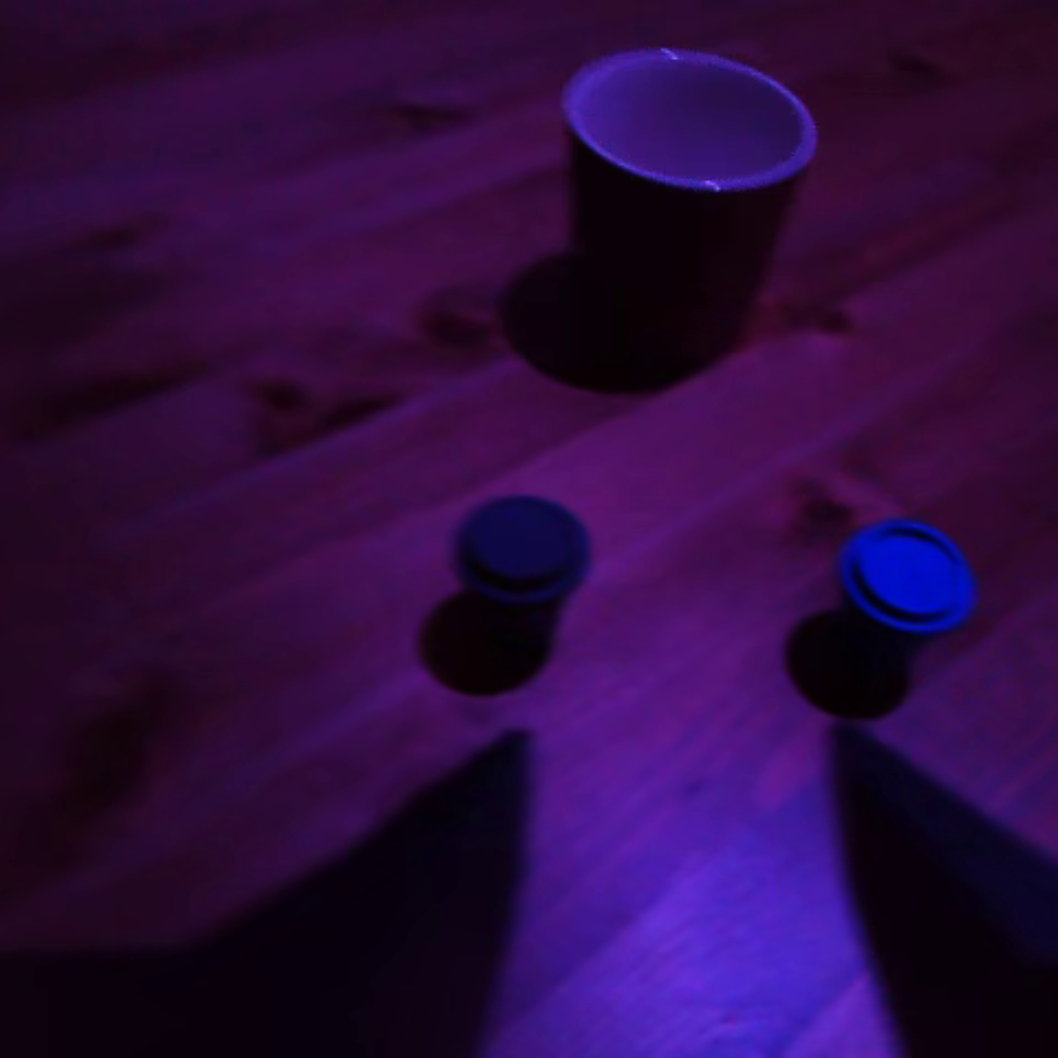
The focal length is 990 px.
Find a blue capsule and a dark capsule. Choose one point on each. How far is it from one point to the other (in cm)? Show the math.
Blue capsule: pixel (907, 591), depth ~ 27.1 cm
Dark capsule: pixel (523, 563), depth ~ 26.1 cm
Offset across the image ~ 10.4 cm
Depth offset = 27.1 - 26.1 = 1.0 cm
Straight-line distance = sqrt(offset across the image**2 + depth offset**2) = sqrt(10.4**2 + 1.0**2) = 10.4 cm
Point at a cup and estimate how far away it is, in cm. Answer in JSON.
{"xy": [686, 210], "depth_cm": 31.0}
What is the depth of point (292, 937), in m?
0.079
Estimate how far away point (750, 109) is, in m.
0.360
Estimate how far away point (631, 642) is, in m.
0.299
